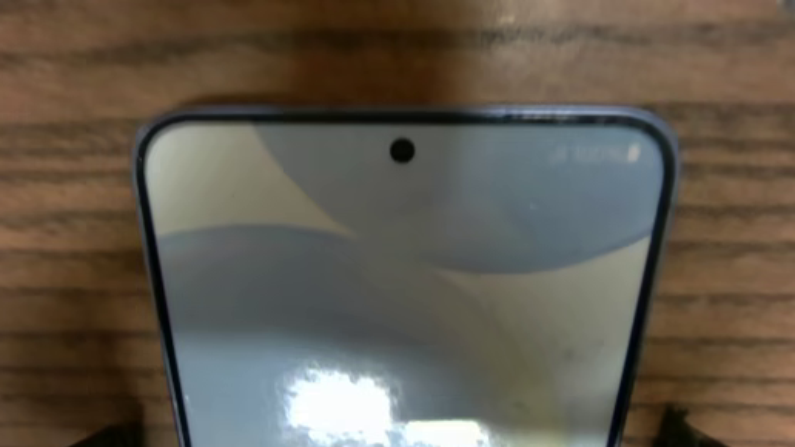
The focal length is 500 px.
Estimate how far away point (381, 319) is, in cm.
8.6
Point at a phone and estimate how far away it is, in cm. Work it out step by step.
Location: (405, 309)
Edge pixels: (162, 329), (643, 329)
Size in pixels = 643 - 162 = 481 px
Real size ≈ 8.3 cm
Depth = focal length · real size / size in pixels = 500 · 8.3 / 481 = 8.6 cm
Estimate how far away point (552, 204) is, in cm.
7.8
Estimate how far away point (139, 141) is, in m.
0.075
